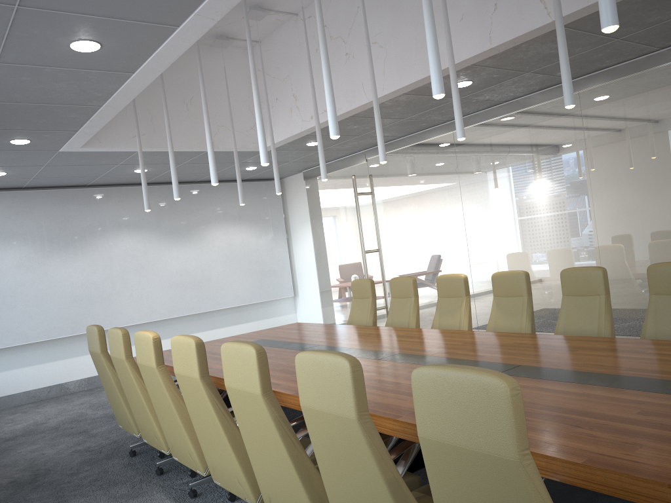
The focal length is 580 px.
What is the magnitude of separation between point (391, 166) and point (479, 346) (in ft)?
17.5

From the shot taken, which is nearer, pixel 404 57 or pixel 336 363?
pixel 336 363

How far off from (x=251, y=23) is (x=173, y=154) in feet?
8.05

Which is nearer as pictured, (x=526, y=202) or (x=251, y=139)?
(x=526, y=202)

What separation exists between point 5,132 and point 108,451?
11.7 ft

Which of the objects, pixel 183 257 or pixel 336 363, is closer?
pixel 336 363

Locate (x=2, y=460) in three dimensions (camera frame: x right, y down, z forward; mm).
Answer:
(-3680, 2312, 6417)

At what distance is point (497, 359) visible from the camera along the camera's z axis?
4.27m

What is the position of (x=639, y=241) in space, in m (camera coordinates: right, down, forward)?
(3.44, -0.11, 6.56)

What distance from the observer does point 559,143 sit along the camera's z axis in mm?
7217

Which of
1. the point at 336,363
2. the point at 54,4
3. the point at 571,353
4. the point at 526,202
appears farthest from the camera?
the point at 526,202

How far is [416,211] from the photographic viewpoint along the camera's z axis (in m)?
9.33

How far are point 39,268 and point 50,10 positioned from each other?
6.98 meters

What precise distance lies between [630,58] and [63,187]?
28.8 feet

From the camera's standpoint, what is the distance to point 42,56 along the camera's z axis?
4208mm

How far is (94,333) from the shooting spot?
5.68 m

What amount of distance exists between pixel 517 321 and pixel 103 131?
17.9ft

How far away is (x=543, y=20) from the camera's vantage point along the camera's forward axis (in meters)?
4.86

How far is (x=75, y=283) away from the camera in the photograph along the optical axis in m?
9.82

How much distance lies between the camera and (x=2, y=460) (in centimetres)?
644

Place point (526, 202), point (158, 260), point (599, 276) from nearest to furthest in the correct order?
1. point (599, 276)
2. point (526, 202)
3. point (158, 260)

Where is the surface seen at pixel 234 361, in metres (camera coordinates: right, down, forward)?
(-0.56, 0.61, 3.23)

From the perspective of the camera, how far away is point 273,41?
26.9 ft
